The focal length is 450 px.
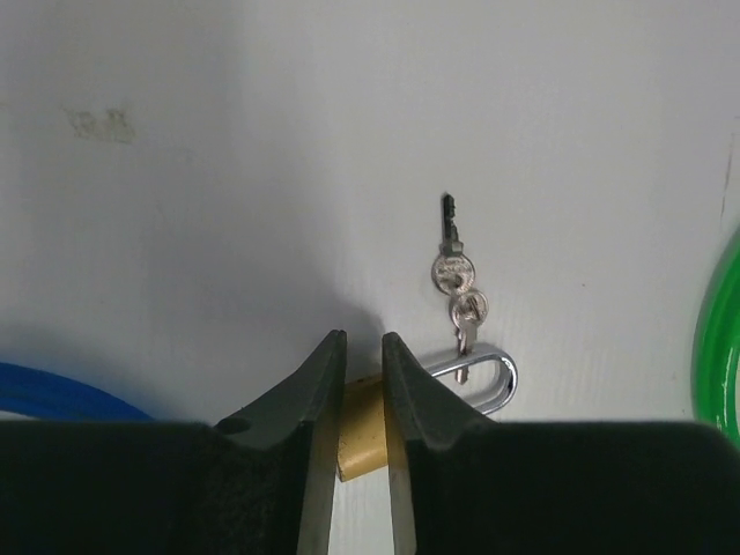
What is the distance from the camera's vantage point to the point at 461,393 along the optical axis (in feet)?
0.540

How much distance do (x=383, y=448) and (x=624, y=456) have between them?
12.2 cm

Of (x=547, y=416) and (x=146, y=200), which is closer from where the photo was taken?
(x=146, y=200)

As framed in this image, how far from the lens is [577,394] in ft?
0.589

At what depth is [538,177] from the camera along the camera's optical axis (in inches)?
6.37

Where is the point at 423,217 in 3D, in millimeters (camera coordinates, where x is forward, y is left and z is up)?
(152, -17, 22)

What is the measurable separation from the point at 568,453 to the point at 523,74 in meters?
0.154

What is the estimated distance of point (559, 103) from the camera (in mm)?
160

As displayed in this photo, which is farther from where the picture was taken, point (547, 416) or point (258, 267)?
point (547, 416)

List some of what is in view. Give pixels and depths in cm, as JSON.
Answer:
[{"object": "shackle", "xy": [501, 377], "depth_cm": 16.8}, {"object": "padlock", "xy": [361, 444], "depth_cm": 14.4}]

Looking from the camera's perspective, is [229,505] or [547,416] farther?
[547,416]

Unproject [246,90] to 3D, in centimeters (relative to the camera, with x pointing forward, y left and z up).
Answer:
(13.2, 3.7, 5.7)

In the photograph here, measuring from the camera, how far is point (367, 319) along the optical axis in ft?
0.496

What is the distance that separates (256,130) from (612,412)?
175mm

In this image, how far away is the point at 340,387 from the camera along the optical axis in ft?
0.419

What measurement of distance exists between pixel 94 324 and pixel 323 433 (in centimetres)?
8.5

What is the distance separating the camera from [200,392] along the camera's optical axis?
0.458ft

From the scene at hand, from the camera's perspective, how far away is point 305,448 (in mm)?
65
